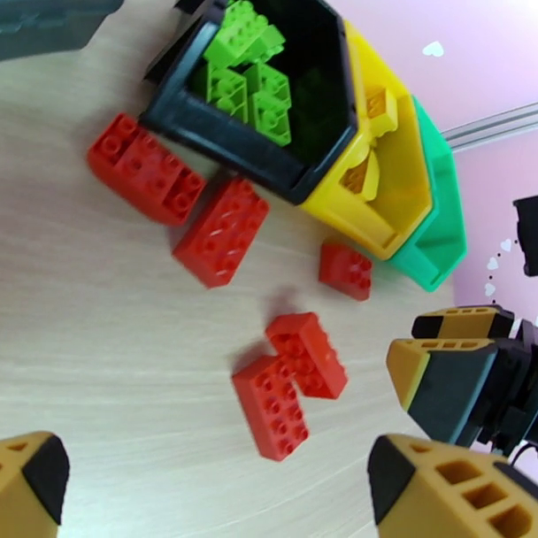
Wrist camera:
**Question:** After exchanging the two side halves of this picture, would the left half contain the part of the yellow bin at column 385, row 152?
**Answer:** yes

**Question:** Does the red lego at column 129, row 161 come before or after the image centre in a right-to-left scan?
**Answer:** after

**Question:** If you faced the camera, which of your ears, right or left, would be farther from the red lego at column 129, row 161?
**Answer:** left

